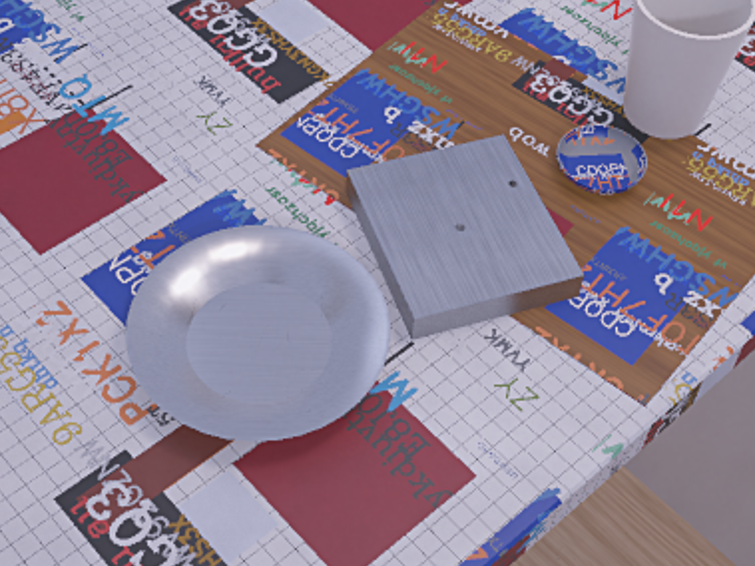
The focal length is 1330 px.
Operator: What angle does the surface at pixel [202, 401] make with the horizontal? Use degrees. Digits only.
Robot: 26
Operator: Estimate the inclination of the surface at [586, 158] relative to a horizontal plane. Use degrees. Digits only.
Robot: 0
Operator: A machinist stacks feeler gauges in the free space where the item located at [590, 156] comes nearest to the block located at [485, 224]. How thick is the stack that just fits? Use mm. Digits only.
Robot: 28
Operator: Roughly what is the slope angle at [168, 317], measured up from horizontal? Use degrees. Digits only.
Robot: 26
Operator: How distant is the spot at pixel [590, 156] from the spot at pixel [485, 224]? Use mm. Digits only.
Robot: 108
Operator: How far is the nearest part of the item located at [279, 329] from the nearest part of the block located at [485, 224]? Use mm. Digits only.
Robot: 10
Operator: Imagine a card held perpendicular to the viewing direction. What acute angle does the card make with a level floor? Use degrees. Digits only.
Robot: 38
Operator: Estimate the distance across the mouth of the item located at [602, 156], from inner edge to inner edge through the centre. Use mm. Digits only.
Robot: 55
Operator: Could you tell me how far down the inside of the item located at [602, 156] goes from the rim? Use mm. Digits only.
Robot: 10
